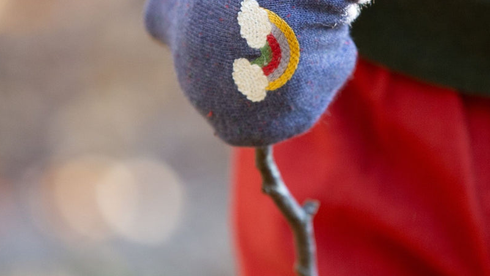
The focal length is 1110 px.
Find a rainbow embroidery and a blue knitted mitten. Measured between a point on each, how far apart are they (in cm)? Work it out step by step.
Rainbow embroidery: pixel (269, 49), depth ≈ 45.5 cm
Blue knitted mitten: pixel (256, 25), depth ≈ 45.2 cm
Gap in the image plane ≈ 1.1 cm
Depth gap = 45.5 - 45.2 = 0.3 cm
Distance = √(gap in the image plane² + depth gap²) = √(1.1² + 0.3²) = 1.1 cm
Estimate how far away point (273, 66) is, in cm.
45.6
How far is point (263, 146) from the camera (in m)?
0.48
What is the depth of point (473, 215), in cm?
57.3
